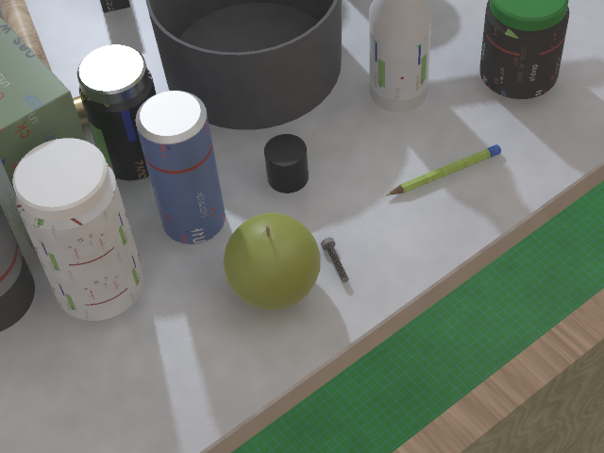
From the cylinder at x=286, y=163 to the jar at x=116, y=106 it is 14 centimetres.
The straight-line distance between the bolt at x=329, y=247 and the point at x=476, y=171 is 15 centimetres.
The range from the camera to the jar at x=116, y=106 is 87 centimetres.
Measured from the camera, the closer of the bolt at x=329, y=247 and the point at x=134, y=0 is the bolt at x=329, y=247.
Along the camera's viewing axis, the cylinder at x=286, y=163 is 90 centimetres out.
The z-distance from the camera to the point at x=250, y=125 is 97 centimetres.
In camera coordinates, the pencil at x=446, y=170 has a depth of 93 centimetres.
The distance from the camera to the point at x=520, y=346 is 169 centimetres.
